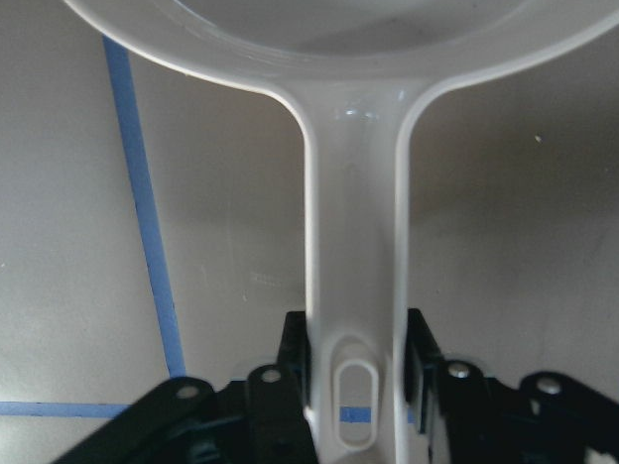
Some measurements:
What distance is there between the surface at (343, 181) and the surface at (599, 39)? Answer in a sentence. The vector from the surface at (343, 181) to the surface at (599, 39) has a length of 124 mm.
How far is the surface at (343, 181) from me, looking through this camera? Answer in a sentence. From the viewpoint of this photo, the surface at (343, 181) is 150 mm away.
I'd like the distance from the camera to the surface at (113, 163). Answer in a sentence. Measured from the camera, the surface at (113, 163) is 216 mm away.
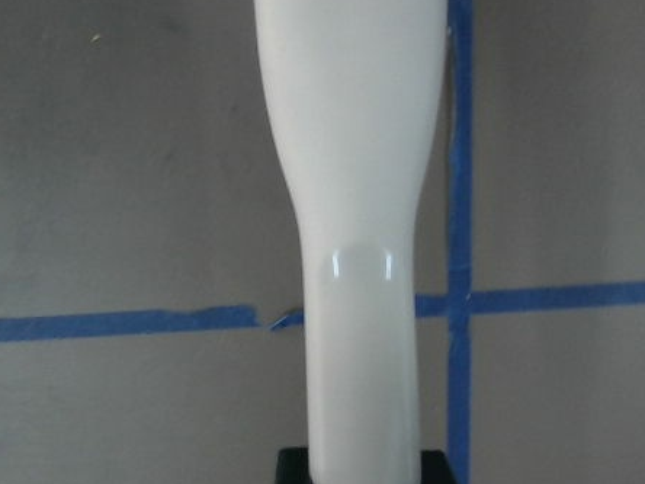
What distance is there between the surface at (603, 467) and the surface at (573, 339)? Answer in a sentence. The vector from the surface at (603, 467) to the surface at (573, 339) has a length of 62 mm.
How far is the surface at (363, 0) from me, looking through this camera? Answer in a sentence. From the viewpoint of this photo, the surface at (363, 0) is 142 mm away.
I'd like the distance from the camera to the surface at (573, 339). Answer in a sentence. Measured from the camera, the surface at (573, 339) is 282 mm away.
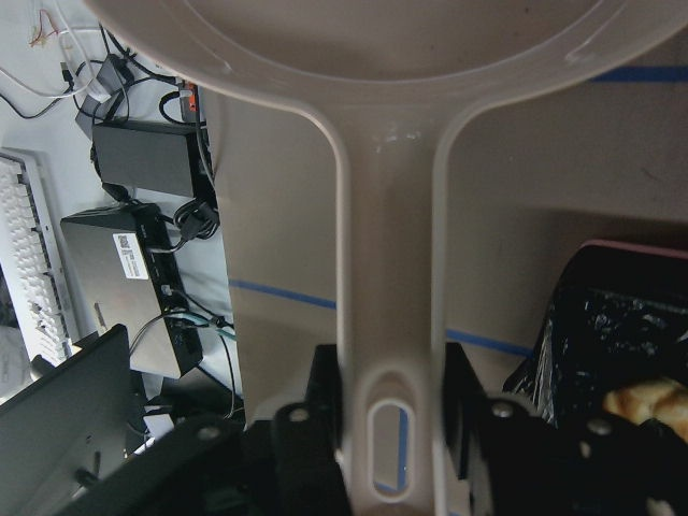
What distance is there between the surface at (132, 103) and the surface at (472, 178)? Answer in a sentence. The vector from the surface at (132, 103) to the surface at (472, 178) has a length of 593 mm.
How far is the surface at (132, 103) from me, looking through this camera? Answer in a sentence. From the viewpoint of this photo, the surface at (132, 103) is 783 mm away.
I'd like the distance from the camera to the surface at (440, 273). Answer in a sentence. Measured from the camera, the surface at (440, 273) is 145 mm away.
